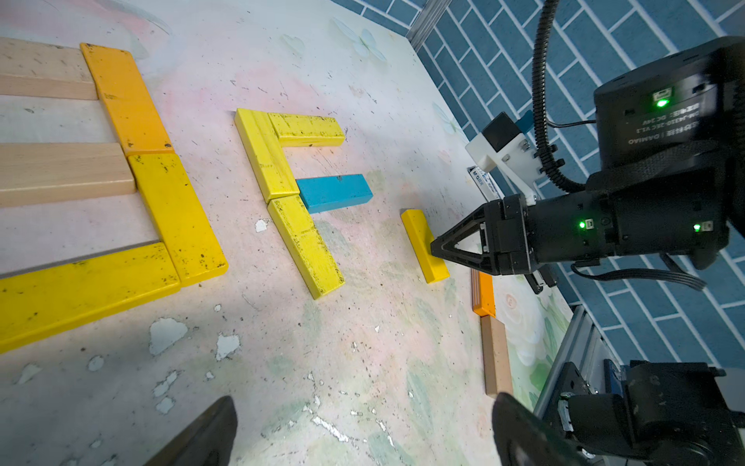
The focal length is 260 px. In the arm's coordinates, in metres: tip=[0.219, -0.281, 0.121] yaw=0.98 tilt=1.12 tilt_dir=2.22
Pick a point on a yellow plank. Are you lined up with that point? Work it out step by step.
Yellow plank: pixel (58, 298)
Going straight down, the gripper lands at: (270, 408)
Gap right in the image: about -0.119 m
Gap up in the image: about 0.043 m
Image right, in the arm's axes = (cos(yaw), sin(yaw)) = (cos(0.98), sin(0.98)) = (0.557, 0.830)
Image up, in the arm's axes = (-sin(yaw), cos(yaw)) = (-0.830, 0.557)
Move = gap right * image right + gap up * image up = -0.119 * (0.557, 0.830) + 0.043 * (-0.830, 0.557) = (-0.102, -0.075) m
Goal = tip + move = (0.219, -0.281) + (-0.102, -0.075) = (0.117, -0.356) m
Length of the move = sqrt((-0.102)^2 + (-0.075)^2) = 0.127 m
Lined up (within 0.02 m)? 0.127 >= 0.02, so no
